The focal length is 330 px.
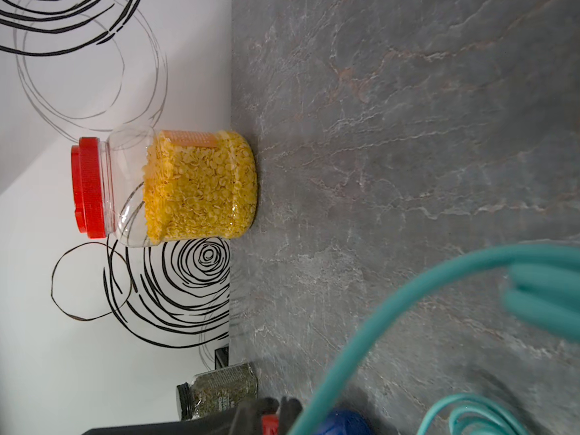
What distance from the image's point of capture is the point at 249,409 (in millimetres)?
86

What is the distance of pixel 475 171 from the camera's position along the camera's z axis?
17.9 cm

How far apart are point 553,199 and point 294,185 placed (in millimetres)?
220

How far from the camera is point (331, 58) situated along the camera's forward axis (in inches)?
10.92

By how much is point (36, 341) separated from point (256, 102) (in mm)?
473

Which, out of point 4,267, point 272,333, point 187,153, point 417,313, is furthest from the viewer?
point 4,267

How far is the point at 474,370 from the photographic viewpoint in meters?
0.185

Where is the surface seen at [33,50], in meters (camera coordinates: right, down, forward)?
(-0.342, -0.207, 0.424)

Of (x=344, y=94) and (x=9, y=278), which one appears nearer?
(x=344, y=94)

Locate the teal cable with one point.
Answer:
[370, 323]

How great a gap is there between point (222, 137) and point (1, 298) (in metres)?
0.393

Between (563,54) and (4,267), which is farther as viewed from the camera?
(4,267)

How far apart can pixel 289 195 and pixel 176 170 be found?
130 mm

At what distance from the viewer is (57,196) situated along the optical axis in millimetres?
466

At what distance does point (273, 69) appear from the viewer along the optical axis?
366mm

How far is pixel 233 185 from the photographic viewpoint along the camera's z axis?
0.397 m

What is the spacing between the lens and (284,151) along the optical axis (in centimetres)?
35.5

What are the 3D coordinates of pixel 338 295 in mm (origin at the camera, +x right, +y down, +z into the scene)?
(40, 63, 286)
